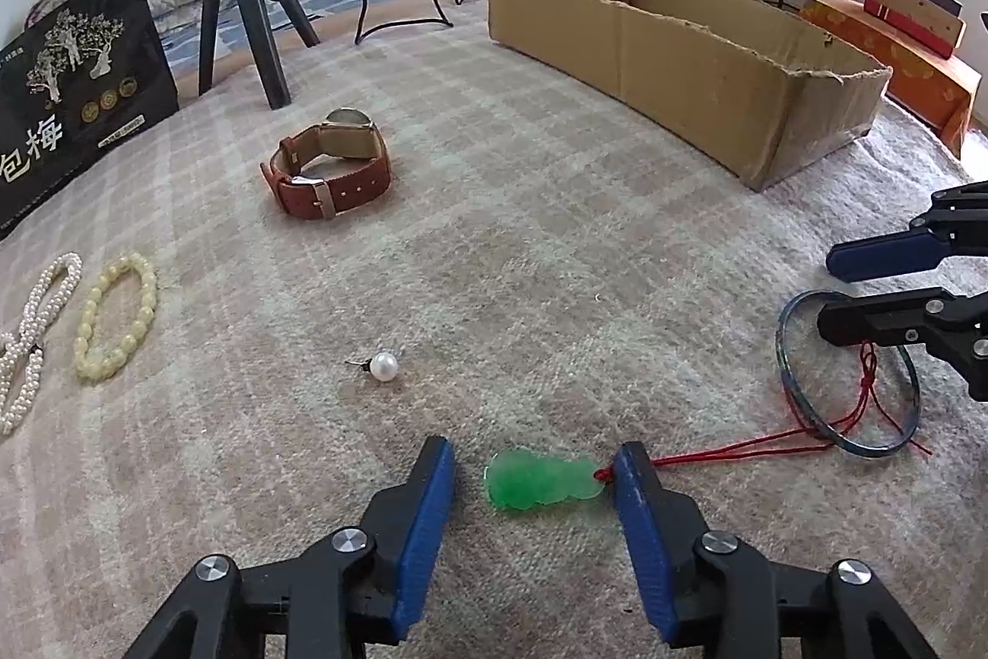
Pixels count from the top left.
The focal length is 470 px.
**Question:** Suppose you stand behind the camera facing the same way. Which shoulder, left or right, is the shallow brown cardboard box seen at (754, 84) closer to?
**Answer:** Right.

**Question:** To move the view from the brown leather-strap wristwatch over to the green pendant, should the camera pan right or left?
**Answer:** Right.

**Question:** Reading this photo right to left, which comes first, the green pendant or the brown leather-strap wristwatch?
**Answer:** The green pendant.

**Question:** A laser rangefinder at the camera fires one pulse that strikes both the green pendant and the brown leather-strap wristwatch. Does the reflection off the green pendant come back later?
**Answer:** No.

**Question:** Suppose someone insists the brown leather-strap wristwatch is not farther from the camera than the green pendant. Are they wrong or right?
**Answer:** Wrong.

